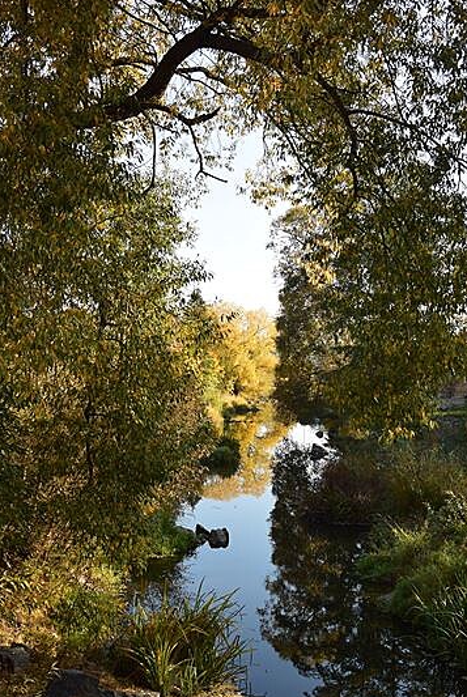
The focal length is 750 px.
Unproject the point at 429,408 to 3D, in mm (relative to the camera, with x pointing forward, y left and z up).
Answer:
(6201, -1626, -499)

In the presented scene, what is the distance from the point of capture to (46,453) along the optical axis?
703 centimetres

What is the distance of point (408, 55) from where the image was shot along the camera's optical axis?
21.8 ft

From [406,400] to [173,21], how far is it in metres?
5.14

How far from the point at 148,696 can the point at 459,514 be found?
7.22m

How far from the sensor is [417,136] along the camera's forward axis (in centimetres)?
673

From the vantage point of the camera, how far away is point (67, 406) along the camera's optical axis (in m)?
6.92

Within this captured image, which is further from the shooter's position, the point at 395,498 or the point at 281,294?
the point at 281,294

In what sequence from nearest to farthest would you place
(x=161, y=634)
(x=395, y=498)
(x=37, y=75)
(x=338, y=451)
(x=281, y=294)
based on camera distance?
(x=37, y=75) < (x=161, y=634) < (x=395, y=498) < (x=338, y=451) < (x=281, y=294)

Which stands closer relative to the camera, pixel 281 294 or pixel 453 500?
pixel 453 500

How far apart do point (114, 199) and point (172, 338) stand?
14.4 ft

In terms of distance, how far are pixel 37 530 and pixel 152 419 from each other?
1805mm

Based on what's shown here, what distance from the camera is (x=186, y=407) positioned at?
1268cm

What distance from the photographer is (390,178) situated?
6.86m

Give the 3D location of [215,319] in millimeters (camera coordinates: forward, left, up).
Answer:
(12233, 295, 462)

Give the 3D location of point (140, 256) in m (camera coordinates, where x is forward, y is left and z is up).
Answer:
(8.30, 1.01, 1.00)

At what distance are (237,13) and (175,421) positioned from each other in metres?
5.68

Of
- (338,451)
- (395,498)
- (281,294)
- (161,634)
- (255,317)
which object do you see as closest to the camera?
(161,634)

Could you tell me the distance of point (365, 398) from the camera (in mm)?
5980

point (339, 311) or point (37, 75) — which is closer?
point (37, 75)

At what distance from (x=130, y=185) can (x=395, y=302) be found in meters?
2.74

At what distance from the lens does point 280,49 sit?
5032 mm

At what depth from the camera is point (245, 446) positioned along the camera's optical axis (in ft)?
123
